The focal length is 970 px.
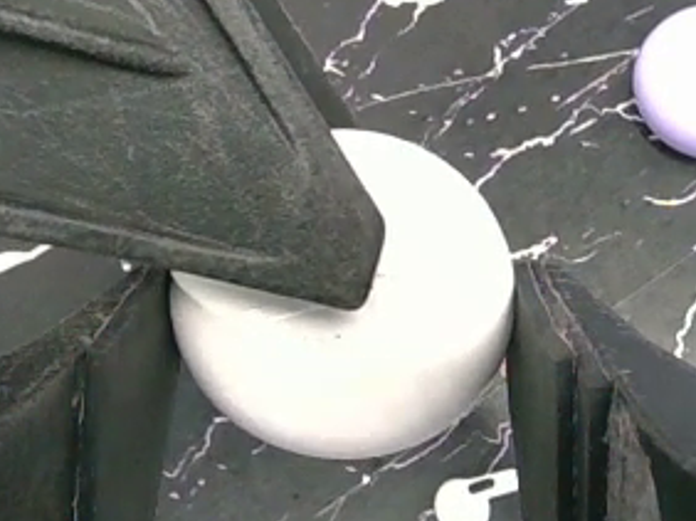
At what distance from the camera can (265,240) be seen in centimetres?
12.2

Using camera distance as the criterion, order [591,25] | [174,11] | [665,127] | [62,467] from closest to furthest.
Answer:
[62,467] < [174,11] < [665,127] < [591,25]

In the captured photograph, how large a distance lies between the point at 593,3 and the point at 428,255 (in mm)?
220

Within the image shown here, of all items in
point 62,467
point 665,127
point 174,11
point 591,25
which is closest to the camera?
point 62,467

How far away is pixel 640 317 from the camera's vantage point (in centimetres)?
28.9

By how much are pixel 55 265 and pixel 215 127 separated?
0.760 feet

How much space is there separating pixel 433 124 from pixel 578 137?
0.05m

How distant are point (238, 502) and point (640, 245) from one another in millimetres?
144

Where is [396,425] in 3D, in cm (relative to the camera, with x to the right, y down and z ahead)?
(0.7, 2.2, 13.3)

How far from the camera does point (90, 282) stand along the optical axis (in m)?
0.33

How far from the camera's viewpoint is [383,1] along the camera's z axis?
334mm

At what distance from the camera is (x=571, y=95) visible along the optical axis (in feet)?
1.02

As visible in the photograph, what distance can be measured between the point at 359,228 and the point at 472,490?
18.2cm

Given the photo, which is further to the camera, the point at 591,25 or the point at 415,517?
the point at 591,25

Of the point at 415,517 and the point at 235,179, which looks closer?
the point at 235,179

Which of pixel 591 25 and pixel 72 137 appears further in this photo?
pixel 591 25

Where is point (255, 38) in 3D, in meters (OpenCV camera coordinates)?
(-0.011, -0.027, 0.116)

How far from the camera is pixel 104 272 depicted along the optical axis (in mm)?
330

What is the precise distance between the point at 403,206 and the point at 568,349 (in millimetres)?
32

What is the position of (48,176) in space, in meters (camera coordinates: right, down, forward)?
(-0.036, -0.010, 0.119)

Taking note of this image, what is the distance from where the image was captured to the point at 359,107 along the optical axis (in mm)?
325

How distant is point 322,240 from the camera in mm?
122

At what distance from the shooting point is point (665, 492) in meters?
0.07
